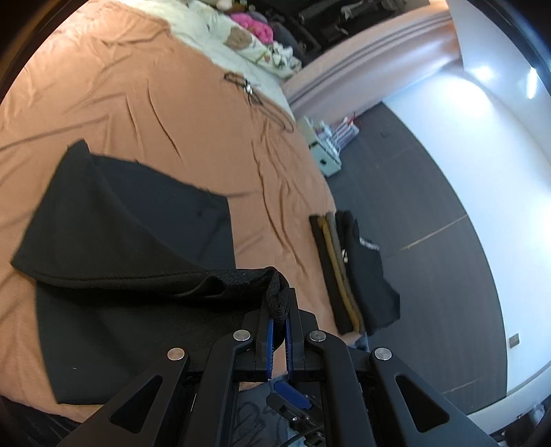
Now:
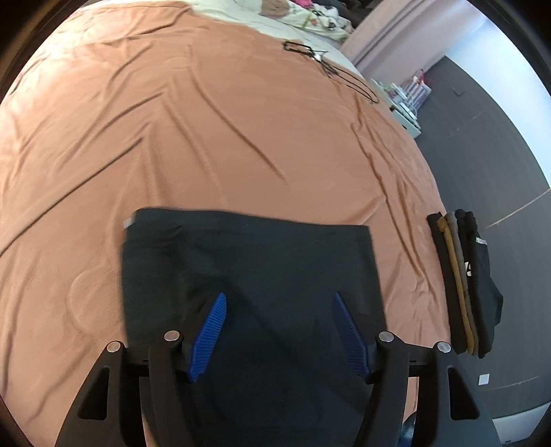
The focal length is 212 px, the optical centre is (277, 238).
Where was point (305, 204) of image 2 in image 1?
[191, 174]
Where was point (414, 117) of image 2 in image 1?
[337, 154]
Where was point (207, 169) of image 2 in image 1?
[138, 141]
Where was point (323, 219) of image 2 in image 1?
[200, 185]
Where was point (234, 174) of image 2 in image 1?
[152, 148]
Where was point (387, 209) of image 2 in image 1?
[262, 198]
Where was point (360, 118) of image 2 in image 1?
[262, 136]
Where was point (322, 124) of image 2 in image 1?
[225, 135]
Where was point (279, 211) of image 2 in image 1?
[172, 172]
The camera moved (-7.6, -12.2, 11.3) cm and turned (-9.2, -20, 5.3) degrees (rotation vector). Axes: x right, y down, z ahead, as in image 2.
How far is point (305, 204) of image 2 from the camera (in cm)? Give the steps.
Match in image 1: (191, 174)
Lens distortion: too large to triangulate
Depth by eye: about 24.3 cm
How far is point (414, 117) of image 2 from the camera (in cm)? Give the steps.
Match in image 1: (337, 154)
Lens distortion: too large to triangulate
Depth by eye: about 113.6 cm
